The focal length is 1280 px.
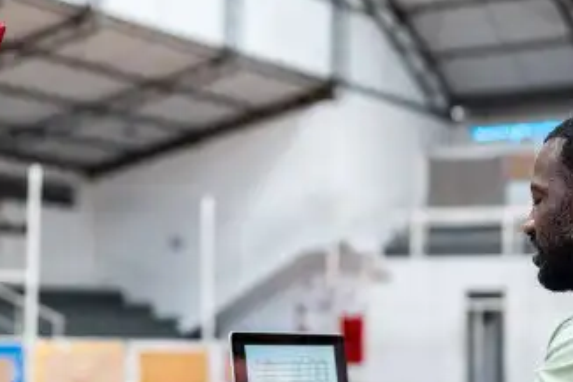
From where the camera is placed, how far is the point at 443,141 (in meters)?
29.5

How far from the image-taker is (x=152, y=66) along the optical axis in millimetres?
23307

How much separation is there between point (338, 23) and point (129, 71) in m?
4.91

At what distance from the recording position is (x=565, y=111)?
27676mm

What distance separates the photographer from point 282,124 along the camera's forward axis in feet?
88.0

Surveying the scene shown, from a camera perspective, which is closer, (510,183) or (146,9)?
(146,9)

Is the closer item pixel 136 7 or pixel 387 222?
pixel 136 7

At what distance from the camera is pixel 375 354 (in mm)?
25770

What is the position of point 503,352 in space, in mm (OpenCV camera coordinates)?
(4106, 3057, 24539)

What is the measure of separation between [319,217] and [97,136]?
16.6ft

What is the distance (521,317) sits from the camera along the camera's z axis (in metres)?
24.2

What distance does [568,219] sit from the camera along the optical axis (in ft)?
6.92

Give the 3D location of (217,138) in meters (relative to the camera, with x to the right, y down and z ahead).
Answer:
(-1.52, -1.15, 27.83)

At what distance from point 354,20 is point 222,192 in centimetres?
472

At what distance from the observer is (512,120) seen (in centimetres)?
2874

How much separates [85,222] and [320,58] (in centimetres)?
749

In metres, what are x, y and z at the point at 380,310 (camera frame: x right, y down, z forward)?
(1.88, 2.39, 25.81)

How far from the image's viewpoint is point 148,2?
70.3 ft

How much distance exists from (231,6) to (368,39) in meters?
4.61

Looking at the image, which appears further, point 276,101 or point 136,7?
point 276,101

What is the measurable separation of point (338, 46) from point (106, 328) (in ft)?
24.7
